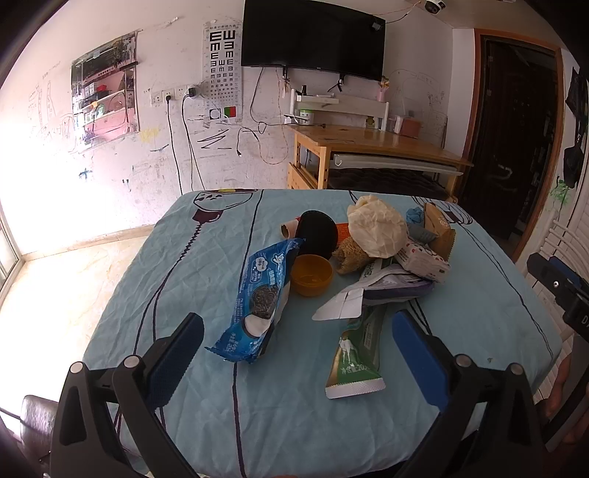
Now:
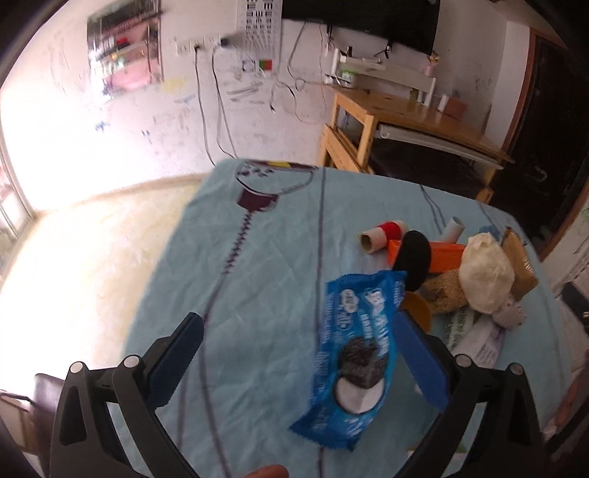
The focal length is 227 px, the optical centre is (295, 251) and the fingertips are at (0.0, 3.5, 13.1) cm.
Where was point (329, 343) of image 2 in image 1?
[243, 292]
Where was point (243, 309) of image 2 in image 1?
[188, 279]
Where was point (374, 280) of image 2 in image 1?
[278, 247]
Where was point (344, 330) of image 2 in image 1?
[255, 282]
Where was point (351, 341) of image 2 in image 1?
[258, 288]
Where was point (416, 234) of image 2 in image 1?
[315, 213]
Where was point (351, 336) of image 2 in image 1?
[259, 285]
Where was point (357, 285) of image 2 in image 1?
[267, 253]
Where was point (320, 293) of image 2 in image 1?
[244, 266]
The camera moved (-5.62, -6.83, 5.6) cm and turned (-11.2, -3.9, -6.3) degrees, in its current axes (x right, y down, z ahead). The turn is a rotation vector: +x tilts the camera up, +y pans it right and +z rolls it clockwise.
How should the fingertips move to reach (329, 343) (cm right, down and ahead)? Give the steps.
Match in image 1: (243, 292)
Lens distortion: small
Without the rotation = (243, 292) rotated by (11.2, 3.9, 6.3) degrees = (258, 242)
Shift in y = 242 - 343 = -101 px
Pixels from centre = 242 - 251 = -9 px
Depth = (focal length * move down - pixels from centre * move ahead) / shift = (227 * (-6.83) - (-9) * 5.6) / (-101) = (-1550.41 - (-50.4)) / (-101) = -1500.01 / (-101) = 14.9 cm
Right of the camera: about 2.4 cm
Down from the camera: about 6.5 cm
Offset = (right, down, depth) - fingertips = (2.4, 6.5, 14.9) - (0.0, 3.5, 13.1) = (2.4, 3.0, 1.8) cm
Between the fingers? no
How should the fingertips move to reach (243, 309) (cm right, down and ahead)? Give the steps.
Match in image 1: (188, 279)
Lens distortion: small
Without the rotation = (188, 279) rotated by (11.2, 3.9, 6.3) degrees = (206, 224)
Shift in y = 224 - 309 = -85 px
Pixels from centre = 224 - 251 = -27 px
Depth = (focal length * move down - pixels from centre * move ahead) / shift = (227 * (-6.83) - (-27) * 5.6) / (-85) = (-1550.41 - (-151.2)) / (-85) = -1399.21 / (-85) = 16.5 cm
Right of the camera: about -4.0 cm
Down from the camera: about 4.4 cm
Offset = (right, down, depth) - fingertips = (-4.0, 4.4, 16.5) - (0.0, 3.5, 13.1) = (-4.0, 0.9, 3.4) cm
Between the fingers? no
